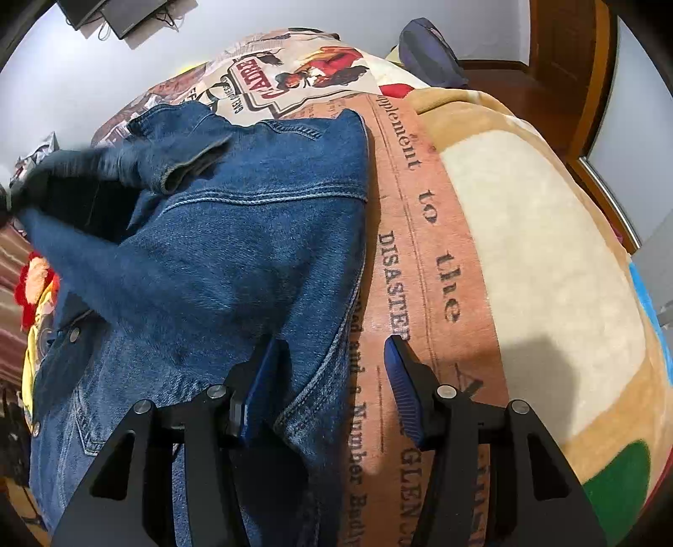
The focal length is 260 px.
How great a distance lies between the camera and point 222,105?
0.917 ft

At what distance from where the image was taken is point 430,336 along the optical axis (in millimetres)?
113

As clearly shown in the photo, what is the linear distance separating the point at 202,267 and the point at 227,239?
0.061 ft

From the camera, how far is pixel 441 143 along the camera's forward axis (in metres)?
0.15

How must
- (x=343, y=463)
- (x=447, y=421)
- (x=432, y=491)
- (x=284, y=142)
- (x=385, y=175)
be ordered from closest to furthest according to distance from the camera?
(x=432, y=491) < (x=447, y=421) < (x=343, y=463) < (x=385, y=175) < (x=284, y=142)

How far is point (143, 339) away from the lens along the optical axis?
4.11 inches

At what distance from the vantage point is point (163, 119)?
23.0 centimetres

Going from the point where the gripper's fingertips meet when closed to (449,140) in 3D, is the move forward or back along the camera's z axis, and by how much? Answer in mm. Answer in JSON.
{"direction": "forward", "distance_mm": 22}

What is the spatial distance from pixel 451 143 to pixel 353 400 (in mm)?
175

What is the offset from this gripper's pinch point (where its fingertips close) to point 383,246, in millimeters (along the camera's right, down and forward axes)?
(31, -55, 16)

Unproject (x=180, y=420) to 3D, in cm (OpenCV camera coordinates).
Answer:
(-4.7, 4.5, 6.4)

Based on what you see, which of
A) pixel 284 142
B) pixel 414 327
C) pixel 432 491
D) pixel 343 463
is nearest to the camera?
pixel 432 491

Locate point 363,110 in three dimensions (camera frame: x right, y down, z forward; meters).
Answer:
(0.033, -0.156, 0.201)

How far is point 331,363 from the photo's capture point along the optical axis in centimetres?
11.2

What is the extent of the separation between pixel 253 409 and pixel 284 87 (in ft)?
1.56

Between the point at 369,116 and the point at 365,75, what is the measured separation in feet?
0.70

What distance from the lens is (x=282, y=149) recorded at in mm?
183

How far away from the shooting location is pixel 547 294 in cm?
9.4

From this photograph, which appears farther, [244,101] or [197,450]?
[244,101]

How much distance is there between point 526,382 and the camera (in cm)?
8.5

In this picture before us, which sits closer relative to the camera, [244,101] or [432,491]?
[432,491]

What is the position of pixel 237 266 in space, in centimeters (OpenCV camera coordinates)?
(-4.2, -0.6, 11.5)

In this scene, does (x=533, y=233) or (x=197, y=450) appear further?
(x=533, y=233)

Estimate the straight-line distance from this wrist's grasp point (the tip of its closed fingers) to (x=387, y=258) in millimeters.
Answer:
59

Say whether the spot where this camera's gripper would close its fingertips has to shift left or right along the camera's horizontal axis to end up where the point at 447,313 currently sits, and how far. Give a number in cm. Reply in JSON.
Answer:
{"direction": "right", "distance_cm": 5.6}

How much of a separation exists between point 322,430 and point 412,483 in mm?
48

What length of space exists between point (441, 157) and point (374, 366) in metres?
0.14
